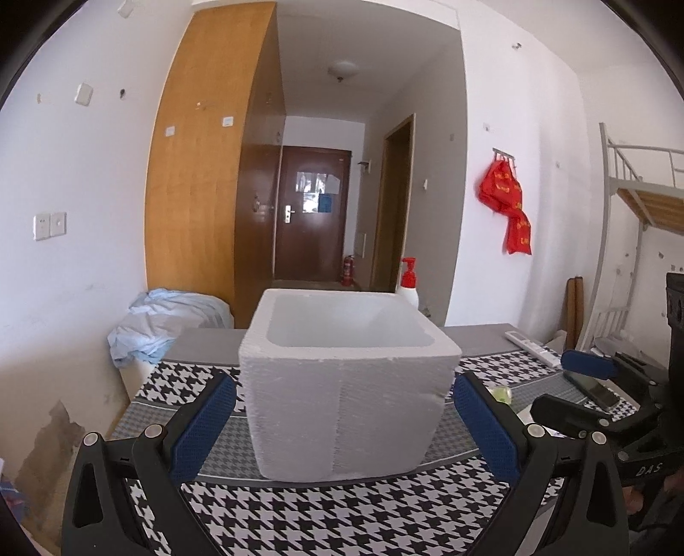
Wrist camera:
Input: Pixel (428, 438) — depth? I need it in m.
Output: Maybe 0.232 m.
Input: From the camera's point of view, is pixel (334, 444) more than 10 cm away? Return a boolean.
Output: true
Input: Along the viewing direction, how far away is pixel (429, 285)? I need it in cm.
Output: Somewhere near 179.5 cm.
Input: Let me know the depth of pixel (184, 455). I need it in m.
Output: Looks like 0.060 m.
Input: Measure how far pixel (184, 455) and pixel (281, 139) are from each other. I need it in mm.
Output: I get 3981 mm.
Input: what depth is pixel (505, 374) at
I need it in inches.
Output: Roughly 18.0 in.
